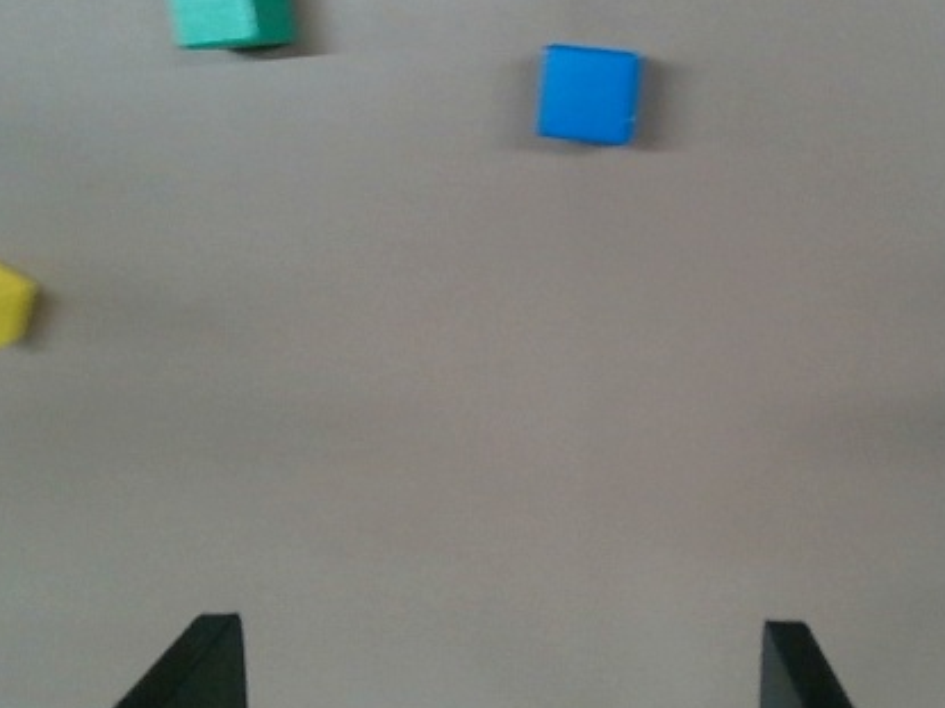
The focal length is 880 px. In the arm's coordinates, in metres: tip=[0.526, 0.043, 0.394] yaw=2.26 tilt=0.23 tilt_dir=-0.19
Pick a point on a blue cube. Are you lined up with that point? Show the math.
Blue cube: at (590, 92)
Spot straight below the gripper: (662, 252)
Gap right in the picture ≈ -0.037 m
Gap up in the picture ≈ 0.097 m
Picture right, in the arm's axes = (cos(yaw), sin(yaw)) = (cos(2.26), sin(2.26)) = (-0.636, 0.772)
Picture up, in the arm's axes = (-sin(yaw), cos(yaw)) = (-0.772, -0.636)
Move = gap right · picture right + gap up · picture up = -0.037 · (-0.636, 0.772) + 0.097 · (-0.772, -0.636) = (-0.051, -0.090) m
Goal = tip + move = (0.526, 0.043) + (-0.051, -0.090) = (0.475, -0.047) m
Length of the move = √((-0.051)² + (-0.090)²) = 0.103 m
Lined up (within 0.02 m)? 0.103 ≥ 0.02, so no
